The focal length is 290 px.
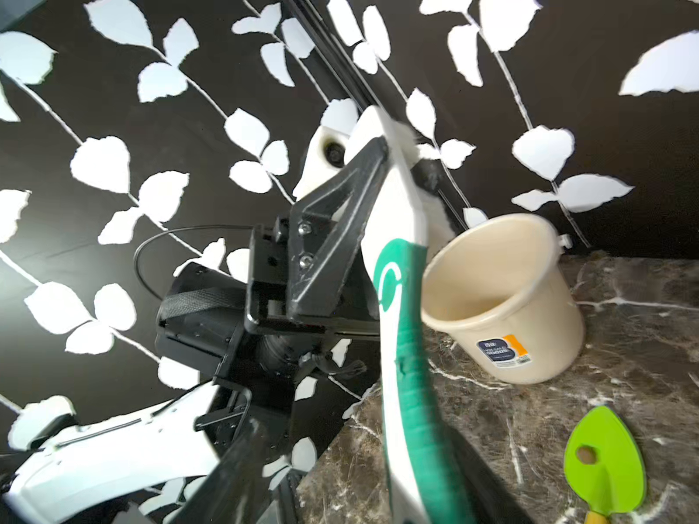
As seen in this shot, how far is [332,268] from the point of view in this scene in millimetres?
138

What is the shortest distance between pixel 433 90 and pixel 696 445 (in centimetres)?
59.0

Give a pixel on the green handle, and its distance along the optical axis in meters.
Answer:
[410, 385], 0.072 meters

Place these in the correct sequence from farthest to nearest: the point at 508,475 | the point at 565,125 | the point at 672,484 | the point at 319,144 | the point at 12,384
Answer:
the point at 12,384 > the point at 565,125 > the point at 508,475 > the point at 672,484 > the point at 319,144

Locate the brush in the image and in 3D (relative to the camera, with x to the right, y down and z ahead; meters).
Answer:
[406,318], at (0.016, 0.015, 0.084)

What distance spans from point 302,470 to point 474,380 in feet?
1.550

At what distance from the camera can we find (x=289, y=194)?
67.3 centimetres

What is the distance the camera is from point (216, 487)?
6.6 cm

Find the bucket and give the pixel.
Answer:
[501, 295]

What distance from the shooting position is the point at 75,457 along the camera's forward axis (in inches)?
9.92

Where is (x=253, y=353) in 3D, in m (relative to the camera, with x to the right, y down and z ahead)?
(-0.076, 0.069, 0.233)

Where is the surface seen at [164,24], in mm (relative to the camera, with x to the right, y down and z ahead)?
(-348, -415, 561)

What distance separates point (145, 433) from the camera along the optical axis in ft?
0.825

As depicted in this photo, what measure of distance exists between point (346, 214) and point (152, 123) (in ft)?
2.014

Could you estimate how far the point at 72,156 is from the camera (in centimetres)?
52.1

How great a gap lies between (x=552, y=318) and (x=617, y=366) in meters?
0.118

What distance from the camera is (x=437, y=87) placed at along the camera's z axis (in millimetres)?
561

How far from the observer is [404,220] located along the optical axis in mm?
101

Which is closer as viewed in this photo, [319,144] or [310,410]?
[319,144]
